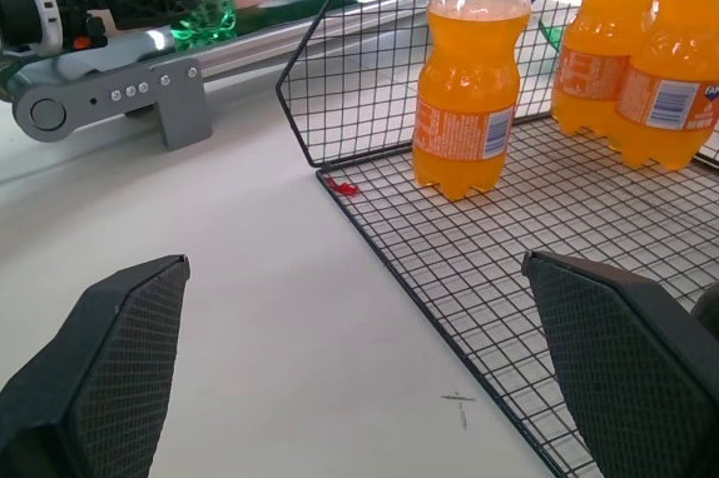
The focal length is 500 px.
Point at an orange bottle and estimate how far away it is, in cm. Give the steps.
Location: (470, 80)
Opposite edges: (426, 63), (519, 76)
Span in the image = sqrt((519 - 426)^2 + (76 - 63)^2) = 94 px
Actual span ≈ 5.9 cm
Distance = focal length * actual span / span in the image = 500 * 5.9 / 94 = 31.4 cm
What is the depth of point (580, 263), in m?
0.087
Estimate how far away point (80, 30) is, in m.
0.361
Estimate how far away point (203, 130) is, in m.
0.432
